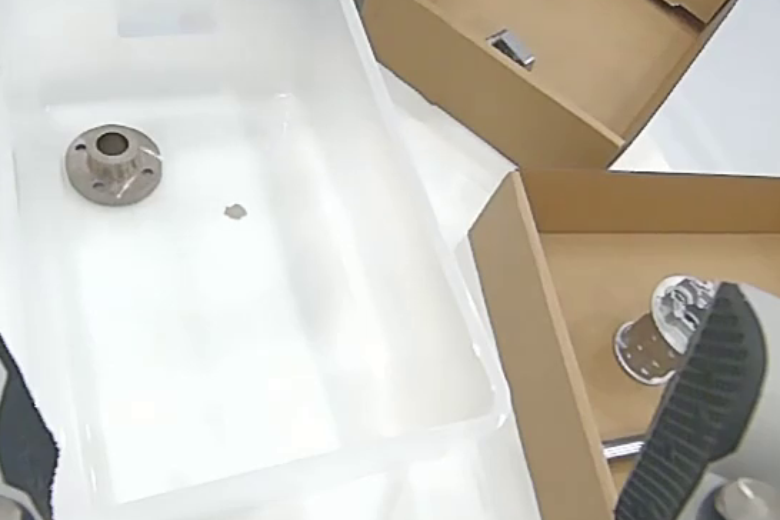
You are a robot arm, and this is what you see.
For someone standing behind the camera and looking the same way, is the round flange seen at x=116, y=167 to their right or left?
left
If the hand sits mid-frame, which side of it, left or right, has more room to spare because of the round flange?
right
